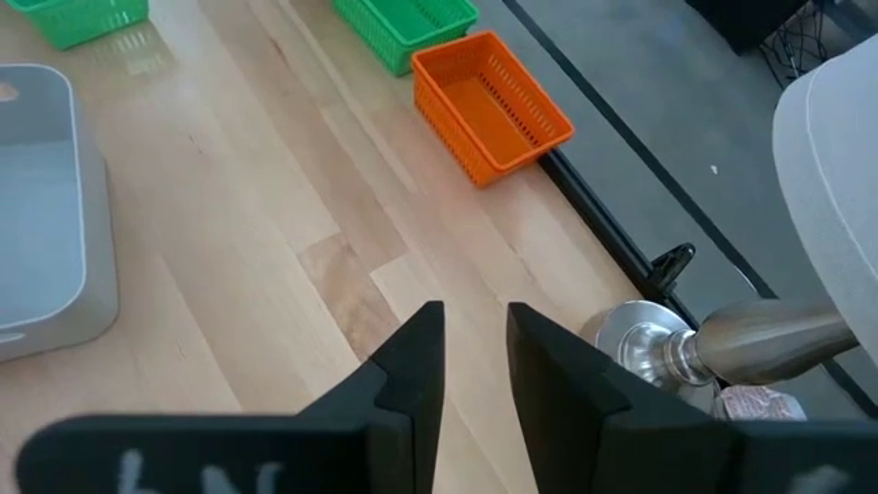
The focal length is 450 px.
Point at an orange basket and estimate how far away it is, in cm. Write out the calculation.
Pixel: (491, 114)
Edge pixels: (439, 134), (525, 70)
Apparent size = sqrt((525 - 439)^2 + (134 - 70)^2) = 107 px
Real size: about 12.0 cm
Depth = focal length * real size / apparent size = 450 * 12.0 / 107 = 50.5 cm
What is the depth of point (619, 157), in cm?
173.9
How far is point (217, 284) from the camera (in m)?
0.37
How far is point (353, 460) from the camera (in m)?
0.04
